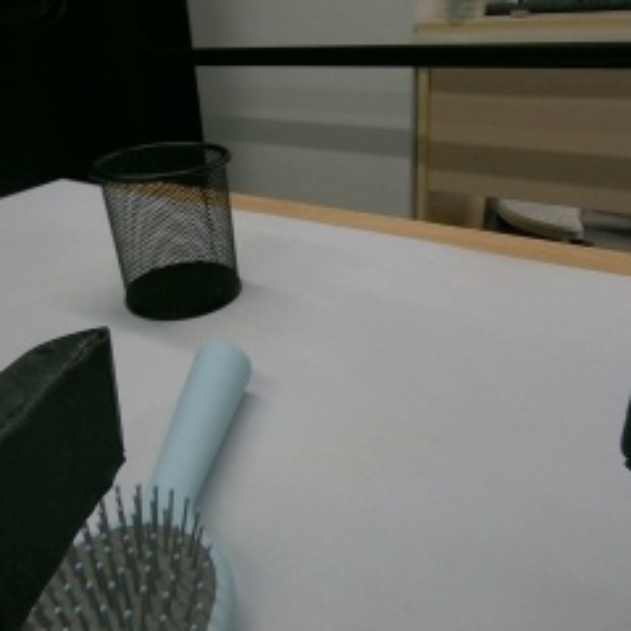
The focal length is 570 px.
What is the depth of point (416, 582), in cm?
20.0
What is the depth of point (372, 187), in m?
1.626
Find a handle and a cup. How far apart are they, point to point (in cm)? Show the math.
Handle: pixel (216, 382), depth ≈ 27.1 cm
Cup: pixel (166, 193), depth ≈ 33.8 cm
Difference in the image plane ≈ 11.3 cm
Depth difference = 33.8 - 27.1 = 6.7 cm
Total distance = √(difference in the image plane² + depth difference²) = √(11.3² + 6.7²) = 13.1 cm
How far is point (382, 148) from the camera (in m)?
1.556
